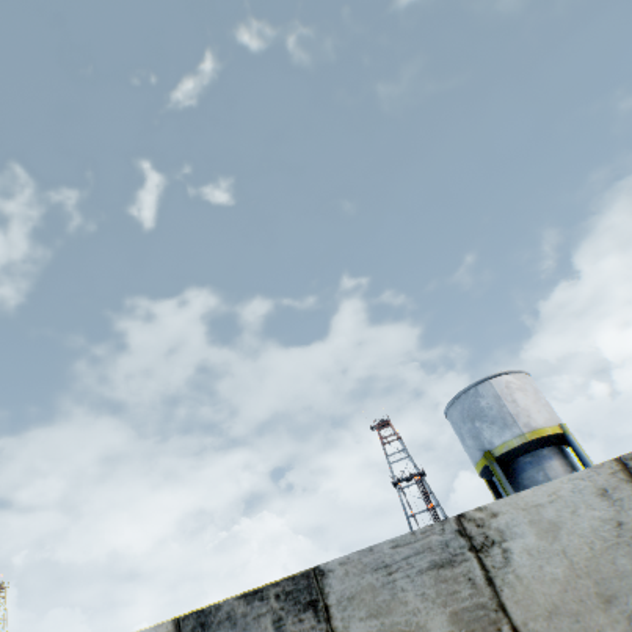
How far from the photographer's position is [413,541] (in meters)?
3.86

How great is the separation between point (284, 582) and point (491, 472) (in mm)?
20374

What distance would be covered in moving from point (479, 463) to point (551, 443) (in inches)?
115

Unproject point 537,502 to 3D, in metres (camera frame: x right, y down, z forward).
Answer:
(1.61, 1.44, 3.85)

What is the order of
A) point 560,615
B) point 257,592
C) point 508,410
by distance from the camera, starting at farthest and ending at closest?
point 508,410, point 257,592, point 560,615

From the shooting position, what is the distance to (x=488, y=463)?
21.5 metres

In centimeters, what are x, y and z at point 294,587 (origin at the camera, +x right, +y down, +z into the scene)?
(-19, 221, 384)

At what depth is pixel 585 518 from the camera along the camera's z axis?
12.2ft

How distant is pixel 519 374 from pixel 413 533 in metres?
21.1

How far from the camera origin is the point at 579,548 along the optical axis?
362 cm

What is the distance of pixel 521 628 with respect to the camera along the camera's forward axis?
340 cm

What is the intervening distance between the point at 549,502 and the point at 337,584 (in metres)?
1.70

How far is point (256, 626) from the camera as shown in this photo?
3.73 m

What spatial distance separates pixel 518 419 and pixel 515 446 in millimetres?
1161

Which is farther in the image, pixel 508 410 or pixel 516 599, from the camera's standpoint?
pixel 508 410

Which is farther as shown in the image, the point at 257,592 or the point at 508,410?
the point at 508,410

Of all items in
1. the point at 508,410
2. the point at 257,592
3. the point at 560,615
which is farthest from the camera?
the point at 508,410

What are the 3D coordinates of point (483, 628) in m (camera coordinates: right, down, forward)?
(1.14, 2.19, 3.44)

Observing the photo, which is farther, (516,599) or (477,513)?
(477,513)

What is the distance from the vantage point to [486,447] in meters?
21.8

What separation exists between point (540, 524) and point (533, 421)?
63.8ft

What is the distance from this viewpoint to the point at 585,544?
11.9 ft

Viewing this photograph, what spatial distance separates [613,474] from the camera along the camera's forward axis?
3851 millimetres
